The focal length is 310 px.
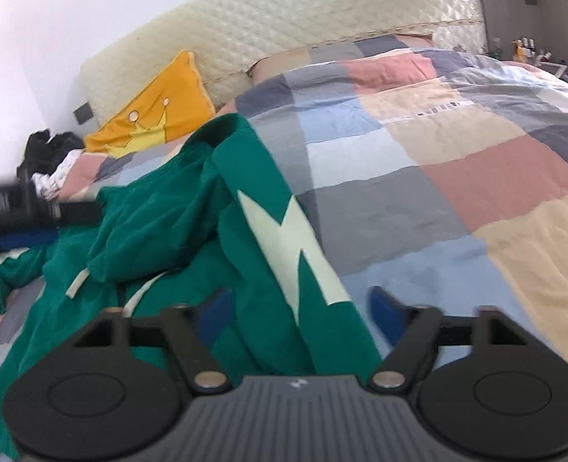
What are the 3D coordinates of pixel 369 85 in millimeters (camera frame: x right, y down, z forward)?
(229, -395, 739)

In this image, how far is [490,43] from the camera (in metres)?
0.904

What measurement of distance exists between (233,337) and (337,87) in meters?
0.733

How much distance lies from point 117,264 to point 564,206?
52.6 centimetres

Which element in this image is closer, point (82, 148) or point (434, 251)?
point (434, 251)

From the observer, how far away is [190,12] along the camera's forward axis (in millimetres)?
934

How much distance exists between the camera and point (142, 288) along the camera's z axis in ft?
1.009

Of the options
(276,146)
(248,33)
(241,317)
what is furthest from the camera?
(248,33)

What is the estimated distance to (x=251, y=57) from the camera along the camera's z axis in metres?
1.023

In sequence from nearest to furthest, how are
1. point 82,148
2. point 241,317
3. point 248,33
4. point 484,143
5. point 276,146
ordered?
point 241,317, point 484,143, point 276,146, point 248,33, point 82,148

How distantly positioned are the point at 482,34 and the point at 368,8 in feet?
1.731

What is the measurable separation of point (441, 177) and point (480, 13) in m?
1.116

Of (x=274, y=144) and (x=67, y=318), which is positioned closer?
(x=67, y=318)

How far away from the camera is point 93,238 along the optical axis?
481 mm

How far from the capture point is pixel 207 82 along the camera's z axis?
1078mm

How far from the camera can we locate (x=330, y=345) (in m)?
0.180

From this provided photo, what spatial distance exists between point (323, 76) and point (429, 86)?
0.296 metres

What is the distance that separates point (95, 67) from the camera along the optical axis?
105.3 cm

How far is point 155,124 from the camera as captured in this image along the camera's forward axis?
3.257ft

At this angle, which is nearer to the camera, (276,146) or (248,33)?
(276,146)

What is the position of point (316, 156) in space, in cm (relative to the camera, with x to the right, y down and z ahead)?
(5.8, -13.3, 53.3)

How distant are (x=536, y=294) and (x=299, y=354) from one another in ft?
0.657

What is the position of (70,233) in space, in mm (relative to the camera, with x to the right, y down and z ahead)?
(-436, 10, 511)
